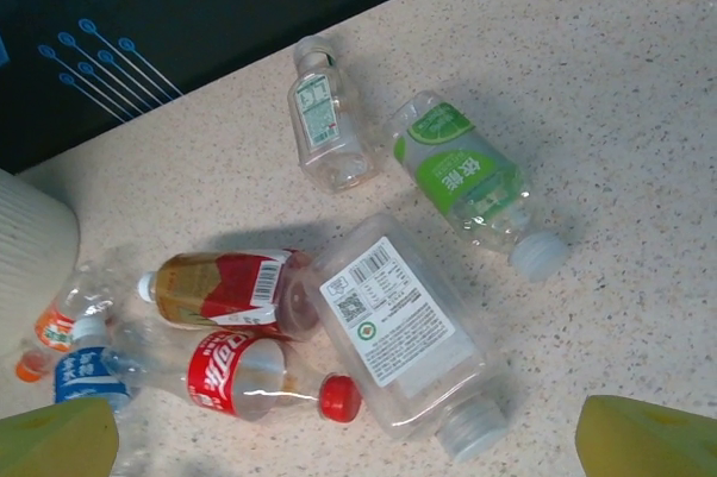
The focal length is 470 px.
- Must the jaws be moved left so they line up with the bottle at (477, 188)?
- nope
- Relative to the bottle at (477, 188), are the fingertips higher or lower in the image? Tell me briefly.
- The fingertips are lower in the image.
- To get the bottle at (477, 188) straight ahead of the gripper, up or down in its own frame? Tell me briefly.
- Move down.
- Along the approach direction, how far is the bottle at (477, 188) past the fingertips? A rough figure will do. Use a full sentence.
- Only counting the approach direction, the bottle at (477, 188) is forward of the fingertip plane by 22 cm.
